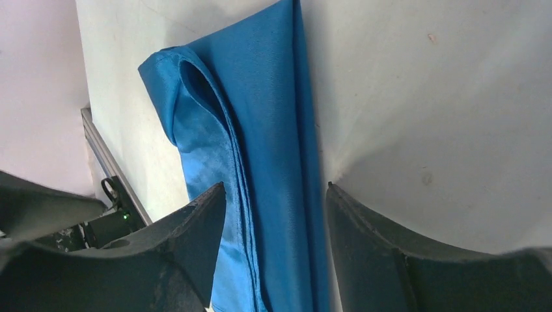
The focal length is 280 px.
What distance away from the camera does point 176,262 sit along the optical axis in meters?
0.08

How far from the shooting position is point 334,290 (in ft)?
0.55

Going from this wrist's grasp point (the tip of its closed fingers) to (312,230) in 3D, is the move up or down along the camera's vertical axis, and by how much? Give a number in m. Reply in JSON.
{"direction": "down", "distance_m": 0.025}

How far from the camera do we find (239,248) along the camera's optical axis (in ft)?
0.72

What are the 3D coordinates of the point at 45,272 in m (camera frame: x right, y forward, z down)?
(-0.032, 0.038, 0.016)

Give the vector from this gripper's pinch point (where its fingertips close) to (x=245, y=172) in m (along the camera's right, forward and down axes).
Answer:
(-0.021, 0.040, -0.006)

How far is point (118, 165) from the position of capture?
19.65 inches

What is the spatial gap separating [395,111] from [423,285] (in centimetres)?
7.9

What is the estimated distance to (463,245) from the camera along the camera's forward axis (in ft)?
0.36

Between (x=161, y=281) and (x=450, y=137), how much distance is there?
0.11m

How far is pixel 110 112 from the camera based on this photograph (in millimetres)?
446

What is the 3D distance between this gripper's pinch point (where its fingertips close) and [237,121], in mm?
55

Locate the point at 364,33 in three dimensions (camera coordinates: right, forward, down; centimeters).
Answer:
(3.6, 11.7, -5.1)

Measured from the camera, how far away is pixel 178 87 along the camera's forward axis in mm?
201

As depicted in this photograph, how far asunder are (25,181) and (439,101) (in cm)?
28.7

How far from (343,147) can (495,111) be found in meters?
0.06

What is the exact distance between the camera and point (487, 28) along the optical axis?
88 millimetres

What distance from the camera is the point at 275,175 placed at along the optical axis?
0.16m

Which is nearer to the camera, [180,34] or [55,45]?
[180,34]

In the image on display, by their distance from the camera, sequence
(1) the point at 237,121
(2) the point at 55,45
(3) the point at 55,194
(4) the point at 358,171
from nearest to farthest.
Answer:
(4) the point at 358,171, (1) the point at 237,121, (3) the point at 55,194, (2) the point at 55,45

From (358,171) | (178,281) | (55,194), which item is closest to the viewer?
(178,281)

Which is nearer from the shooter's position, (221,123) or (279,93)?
(279,93)

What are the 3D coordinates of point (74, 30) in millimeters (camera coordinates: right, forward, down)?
(-382, 520, -236)

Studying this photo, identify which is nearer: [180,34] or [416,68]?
[416,68]

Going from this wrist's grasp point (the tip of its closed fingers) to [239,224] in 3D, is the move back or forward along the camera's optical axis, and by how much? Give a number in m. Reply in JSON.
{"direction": "forward", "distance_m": 0.061}

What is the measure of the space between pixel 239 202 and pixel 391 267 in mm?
146

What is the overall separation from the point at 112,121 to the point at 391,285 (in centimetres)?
49.1
